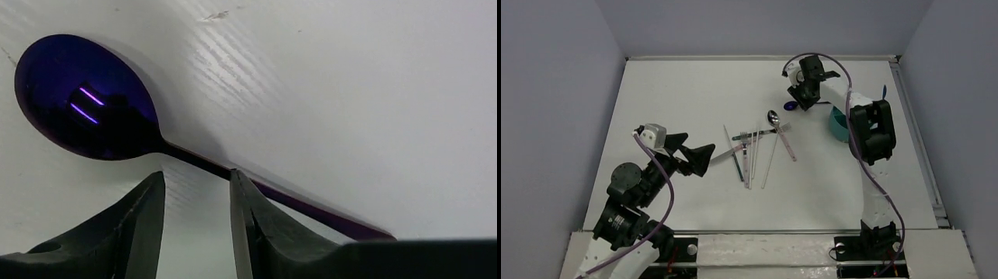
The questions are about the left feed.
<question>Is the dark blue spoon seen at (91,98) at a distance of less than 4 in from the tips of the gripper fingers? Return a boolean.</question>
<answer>True</answer>
